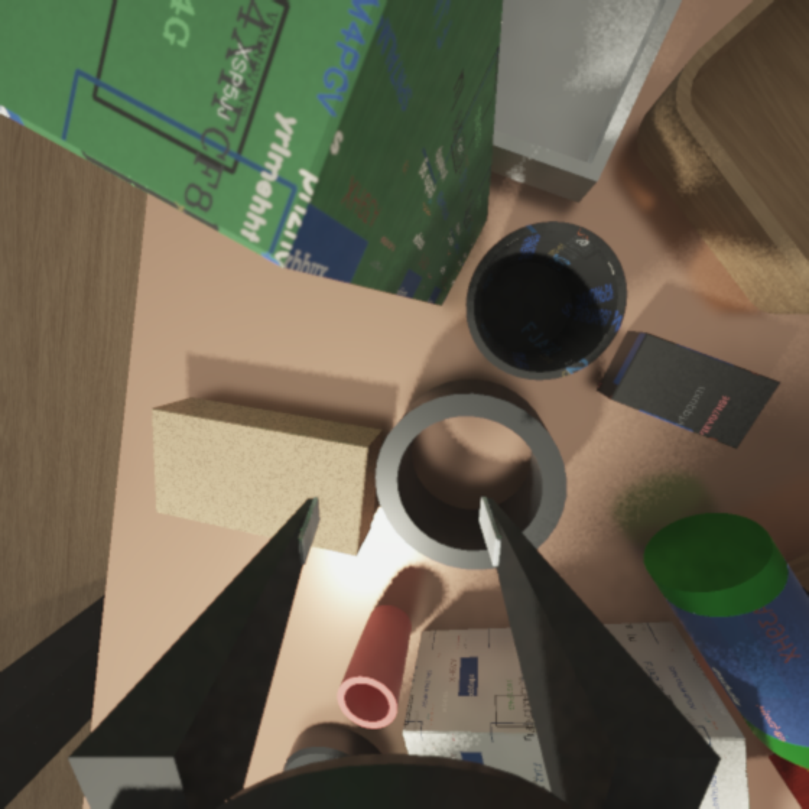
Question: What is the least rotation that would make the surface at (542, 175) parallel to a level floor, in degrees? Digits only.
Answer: 90

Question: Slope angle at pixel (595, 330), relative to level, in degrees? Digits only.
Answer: 88

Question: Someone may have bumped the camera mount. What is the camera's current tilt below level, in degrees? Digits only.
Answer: 73

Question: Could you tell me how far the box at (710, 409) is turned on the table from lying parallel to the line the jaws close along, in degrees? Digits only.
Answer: 20

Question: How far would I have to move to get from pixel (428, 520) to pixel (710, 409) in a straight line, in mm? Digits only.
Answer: 157

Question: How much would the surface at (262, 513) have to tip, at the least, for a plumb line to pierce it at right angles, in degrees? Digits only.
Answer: 0

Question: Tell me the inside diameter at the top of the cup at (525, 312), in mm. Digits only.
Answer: 56

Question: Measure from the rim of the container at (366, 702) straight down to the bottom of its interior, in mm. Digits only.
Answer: 54

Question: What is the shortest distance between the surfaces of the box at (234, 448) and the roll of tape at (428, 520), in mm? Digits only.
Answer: 9

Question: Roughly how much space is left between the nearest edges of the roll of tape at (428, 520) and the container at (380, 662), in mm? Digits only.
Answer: 80

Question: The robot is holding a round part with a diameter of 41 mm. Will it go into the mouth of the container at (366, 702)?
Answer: nope

